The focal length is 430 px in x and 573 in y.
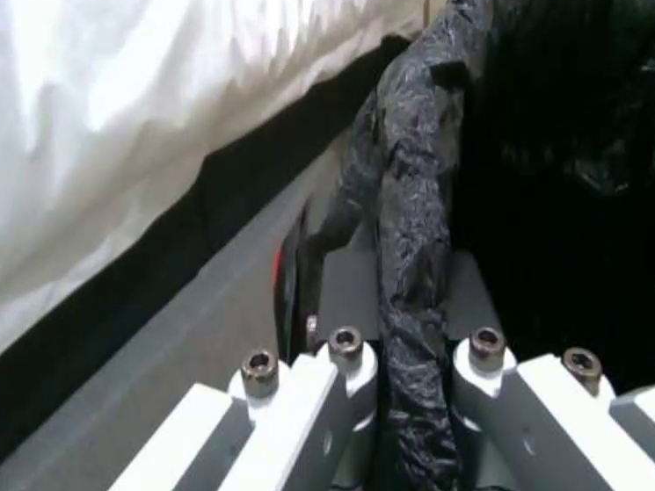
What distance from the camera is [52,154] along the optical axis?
1.009ft

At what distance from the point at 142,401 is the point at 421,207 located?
1.408 ft

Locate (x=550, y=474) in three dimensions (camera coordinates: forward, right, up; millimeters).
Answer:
(72, 38, -30)

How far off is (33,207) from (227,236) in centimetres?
28.8

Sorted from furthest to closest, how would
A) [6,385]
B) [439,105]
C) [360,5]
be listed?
[360,5], [6,385], [439,105]

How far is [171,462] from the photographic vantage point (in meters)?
0.072

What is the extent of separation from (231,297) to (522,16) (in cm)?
47.6

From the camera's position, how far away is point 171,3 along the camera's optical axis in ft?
1.259

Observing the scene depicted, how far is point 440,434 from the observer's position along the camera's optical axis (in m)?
0.087

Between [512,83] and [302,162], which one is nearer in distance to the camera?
[512,83]

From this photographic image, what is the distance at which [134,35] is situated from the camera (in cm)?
35.4

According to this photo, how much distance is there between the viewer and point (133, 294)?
0.453 metres

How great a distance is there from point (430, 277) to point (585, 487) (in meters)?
0.044

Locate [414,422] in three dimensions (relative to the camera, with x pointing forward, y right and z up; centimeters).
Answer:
(8.8, 1.8, -2.7)

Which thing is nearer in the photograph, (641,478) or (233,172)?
(641,478)

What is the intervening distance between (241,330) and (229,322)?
2.8 cm

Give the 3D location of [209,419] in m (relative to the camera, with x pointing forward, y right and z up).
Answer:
(0.079, -0.021, -0.023)

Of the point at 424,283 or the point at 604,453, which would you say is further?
the point at 424,283

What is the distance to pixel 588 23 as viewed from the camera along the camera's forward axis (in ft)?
0.493

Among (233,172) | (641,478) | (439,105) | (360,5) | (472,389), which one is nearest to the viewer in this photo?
(641,478)

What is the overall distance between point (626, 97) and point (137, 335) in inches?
17.88

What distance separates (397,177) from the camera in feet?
0.347

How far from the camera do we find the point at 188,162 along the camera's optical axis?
447 mm
